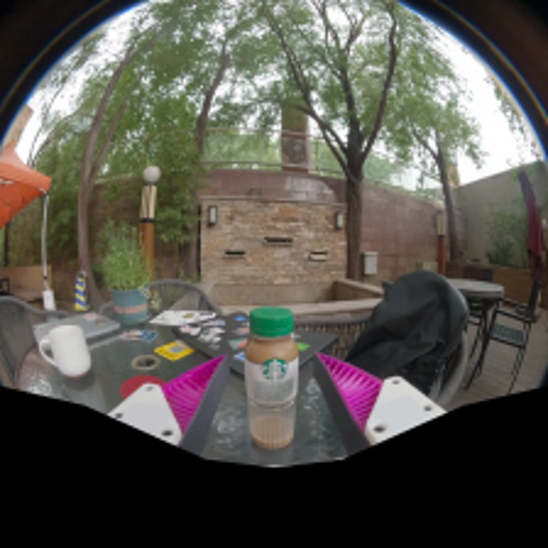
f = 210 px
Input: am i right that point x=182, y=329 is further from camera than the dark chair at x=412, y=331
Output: yep
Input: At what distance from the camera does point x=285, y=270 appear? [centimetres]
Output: approx. 359.0 centimetres
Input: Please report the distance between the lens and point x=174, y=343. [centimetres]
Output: approx. 46.2 centimetres
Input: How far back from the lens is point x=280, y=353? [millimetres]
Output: approx. 183 millimetres
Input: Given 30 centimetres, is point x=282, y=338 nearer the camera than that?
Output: yep
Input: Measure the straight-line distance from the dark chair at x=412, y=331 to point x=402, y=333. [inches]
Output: approx. 1.1 inches
